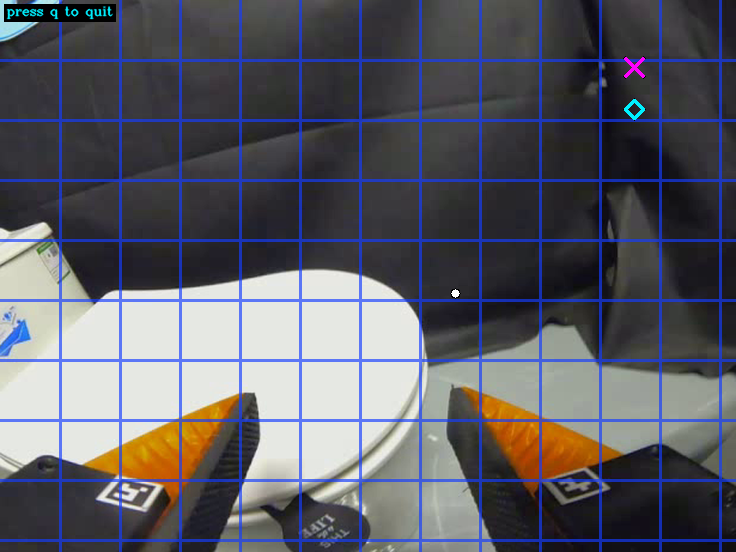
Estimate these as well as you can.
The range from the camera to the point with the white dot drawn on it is 33 inches.
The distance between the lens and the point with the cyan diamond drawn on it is 23 inches.
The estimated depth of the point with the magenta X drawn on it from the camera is 20 inches.
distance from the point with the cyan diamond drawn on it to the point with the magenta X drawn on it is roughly 4 inches
